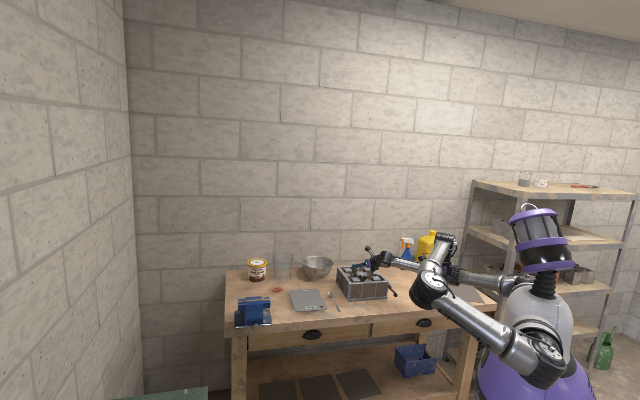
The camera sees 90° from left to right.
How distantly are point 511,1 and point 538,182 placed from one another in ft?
3.801

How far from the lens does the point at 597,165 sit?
2.654m

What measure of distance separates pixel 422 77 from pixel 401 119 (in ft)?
0.973

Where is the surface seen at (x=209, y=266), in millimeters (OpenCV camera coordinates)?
(-685, 412, 2003)

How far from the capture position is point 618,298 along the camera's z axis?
3.098 m

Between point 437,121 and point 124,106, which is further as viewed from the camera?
point 437,121

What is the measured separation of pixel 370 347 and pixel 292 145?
5.140ft

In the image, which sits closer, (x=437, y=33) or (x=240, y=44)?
(x=240, y=44)

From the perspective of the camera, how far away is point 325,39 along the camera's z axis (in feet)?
6.192

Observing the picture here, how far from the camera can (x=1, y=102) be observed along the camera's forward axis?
0.766 m

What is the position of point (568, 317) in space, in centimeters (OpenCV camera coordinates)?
(76.5, 36.2, 99.4)

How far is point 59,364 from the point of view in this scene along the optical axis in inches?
40.87

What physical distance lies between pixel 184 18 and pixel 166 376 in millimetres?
2144

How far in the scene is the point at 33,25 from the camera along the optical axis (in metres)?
0.886

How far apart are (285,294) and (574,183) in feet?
8.107

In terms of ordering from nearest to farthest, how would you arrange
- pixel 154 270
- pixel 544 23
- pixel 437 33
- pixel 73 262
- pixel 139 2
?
pixel 73 262 → pixel 139 2 → pixel 154 270 → pixel 437 33 → pixel 544 23

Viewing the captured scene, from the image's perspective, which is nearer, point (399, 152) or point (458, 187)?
point (399, 152)

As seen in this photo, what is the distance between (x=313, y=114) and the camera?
6.444 ft

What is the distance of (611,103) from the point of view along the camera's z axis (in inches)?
100.34

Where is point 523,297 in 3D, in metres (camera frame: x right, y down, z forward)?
(0.668, 0.320, 1.061)

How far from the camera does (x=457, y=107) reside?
2.206 m

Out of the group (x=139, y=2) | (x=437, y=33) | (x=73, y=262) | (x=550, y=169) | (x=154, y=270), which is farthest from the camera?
(x=550, y=169)

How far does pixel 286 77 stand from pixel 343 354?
1.880 meters
